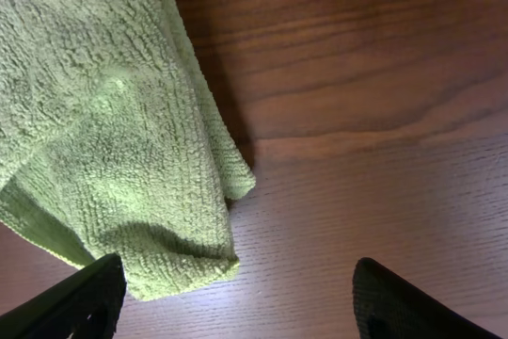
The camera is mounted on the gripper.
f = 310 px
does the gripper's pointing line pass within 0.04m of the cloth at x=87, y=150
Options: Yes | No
No
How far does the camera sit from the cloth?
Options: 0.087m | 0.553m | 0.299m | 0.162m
0.162m
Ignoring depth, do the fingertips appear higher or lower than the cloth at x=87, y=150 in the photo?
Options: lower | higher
lower
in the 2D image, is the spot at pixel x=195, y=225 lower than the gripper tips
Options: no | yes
no
